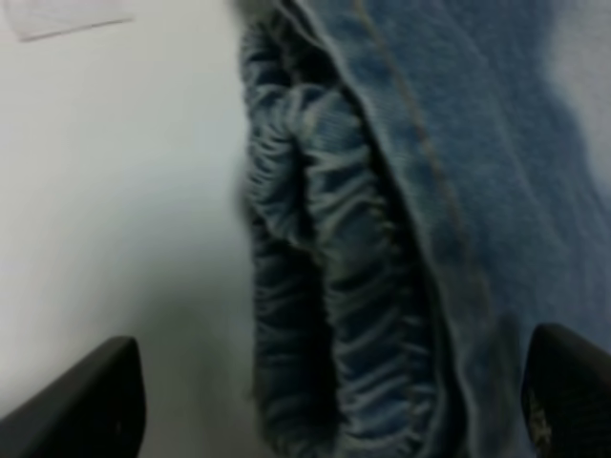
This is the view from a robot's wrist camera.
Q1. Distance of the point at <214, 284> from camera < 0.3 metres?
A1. Yes.

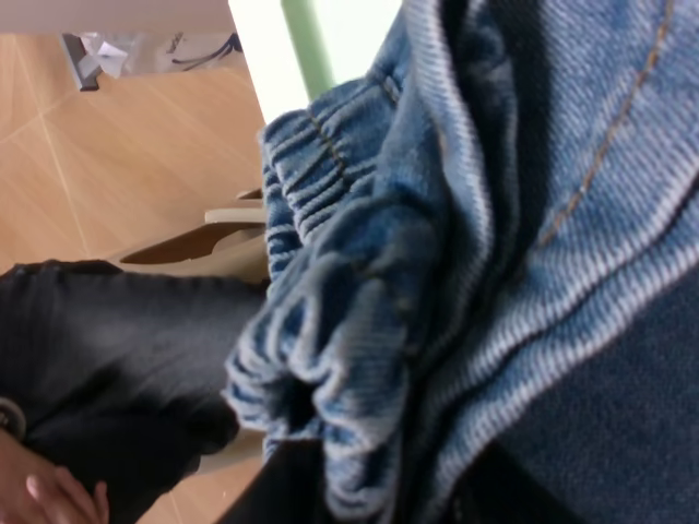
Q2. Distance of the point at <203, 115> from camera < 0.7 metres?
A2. No.

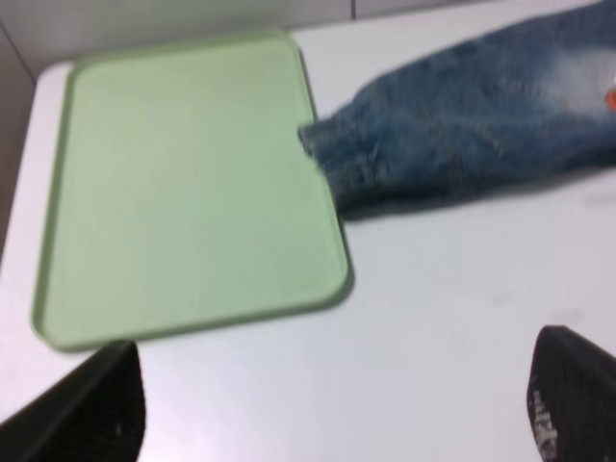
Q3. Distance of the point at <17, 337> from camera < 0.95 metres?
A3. Yes.

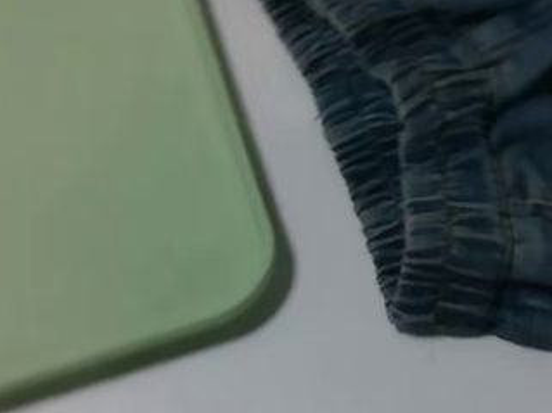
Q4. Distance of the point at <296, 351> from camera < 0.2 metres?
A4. No.

